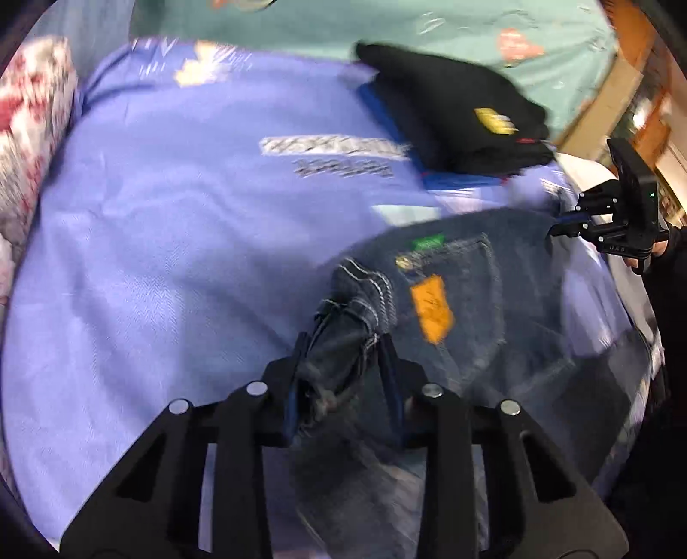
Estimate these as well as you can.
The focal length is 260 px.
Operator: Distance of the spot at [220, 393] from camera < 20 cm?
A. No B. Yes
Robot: B. Yes
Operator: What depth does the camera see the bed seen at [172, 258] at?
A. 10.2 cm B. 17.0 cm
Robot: B. 17.0 cm
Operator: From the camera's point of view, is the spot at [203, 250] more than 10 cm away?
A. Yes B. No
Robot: A. Yes
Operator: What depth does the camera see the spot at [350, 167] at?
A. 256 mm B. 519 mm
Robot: A. 256 mm
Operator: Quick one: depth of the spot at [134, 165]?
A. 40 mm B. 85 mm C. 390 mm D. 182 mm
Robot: D. 182 mm
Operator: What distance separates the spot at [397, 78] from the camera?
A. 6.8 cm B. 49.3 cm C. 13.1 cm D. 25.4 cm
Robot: D. 25.4 cm
